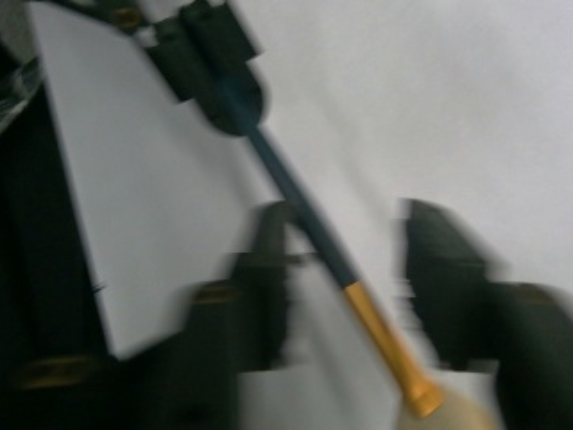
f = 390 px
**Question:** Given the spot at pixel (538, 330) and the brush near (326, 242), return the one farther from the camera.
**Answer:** The brush near (326, 242)

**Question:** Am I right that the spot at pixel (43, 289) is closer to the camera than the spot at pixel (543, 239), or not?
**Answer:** No

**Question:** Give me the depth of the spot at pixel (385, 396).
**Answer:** Approx. 15.7 cm

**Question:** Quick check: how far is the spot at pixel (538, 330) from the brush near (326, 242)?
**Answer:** Approx. 5.1 cm

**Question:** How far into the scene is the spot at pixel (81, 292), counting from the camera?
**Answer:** Approx. 19.8 cm

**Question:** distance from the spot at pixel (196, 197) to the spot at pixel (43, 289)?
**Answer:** Approx. 9.4 cm

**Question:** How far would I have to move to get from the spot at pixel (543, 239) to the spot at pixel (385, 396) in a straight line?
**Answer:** Approx. 9.4 cm

